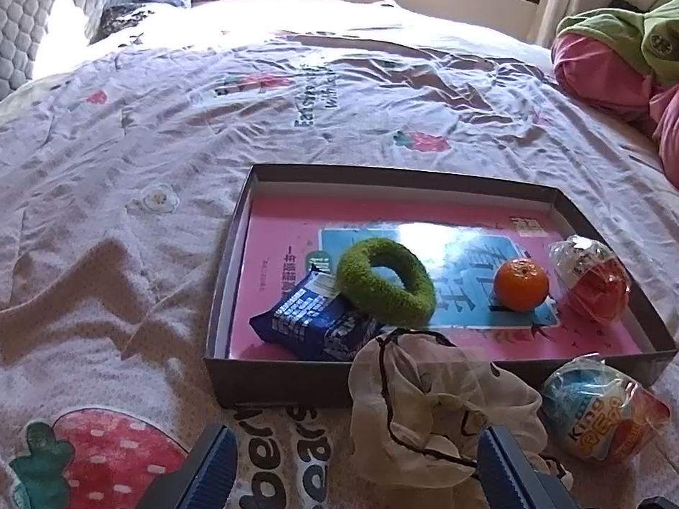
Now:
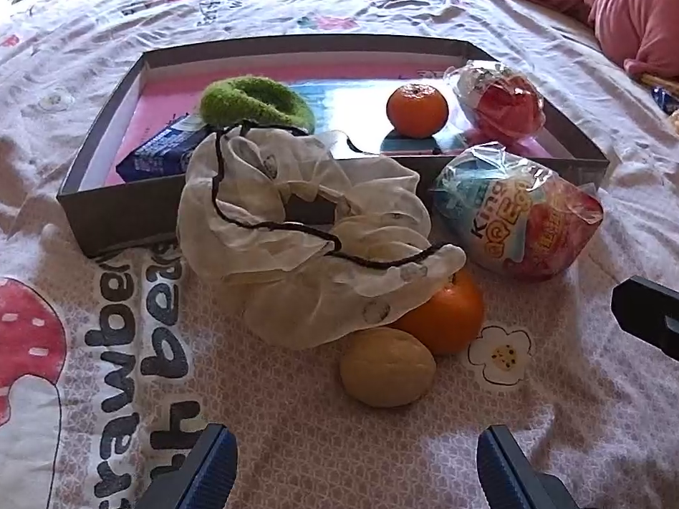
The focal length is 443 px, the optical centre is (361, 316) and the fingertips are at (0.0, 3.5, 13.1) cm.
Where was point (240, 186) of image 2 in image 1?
[399, 400]
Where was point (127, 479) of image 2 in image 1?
out of view
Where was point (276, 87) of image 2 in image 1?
[401, 252]
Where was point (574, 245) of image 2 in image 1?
[643, 443]
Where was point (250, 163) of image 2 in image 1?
[407, 377]
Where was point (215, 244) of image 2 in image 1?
[389, 463]
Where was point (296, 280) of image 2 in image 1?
[447, 494]
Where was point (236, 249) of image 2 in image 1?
[406, 470]
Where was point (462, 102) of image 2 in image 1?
[560, 278]
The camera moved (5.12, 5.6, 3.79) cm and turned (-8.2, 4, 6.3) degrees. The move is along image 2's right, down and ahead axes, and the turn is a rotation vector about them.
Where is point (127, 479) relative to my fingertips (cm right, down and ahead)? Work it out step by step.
Match in image 1: out of view, so can't triangulate
Depth by eye ~ 12.7 cm
Right of the camera ~ -7.9 cm
Down from the camera ~ 5.5 cm
Offset = (right, down, depth) - fingertips = (-7.9, 5.5, 12.7) - (0.0, 3.5, 13.1) = (-7.9, 2.0, -0.4) cm
Between the fingers? no
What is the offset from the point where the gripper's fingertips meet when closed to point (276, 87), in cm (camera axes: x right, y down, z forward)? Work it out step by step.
Match in image 1: (401, 252)
Lens distortion: too large to triangulate
Depth by eye ~ 24.5 cm
Right of the camera ~ -5.3 cm
Down from the camera ~ -14.2 cm
Offset = (right, down, depth) - fingertips = (-5.3, -14.2, 24.5) - (0.0, 3.5, 13.1) = (-5.3, -17.7, 11.4) cm
Between the fingers? no
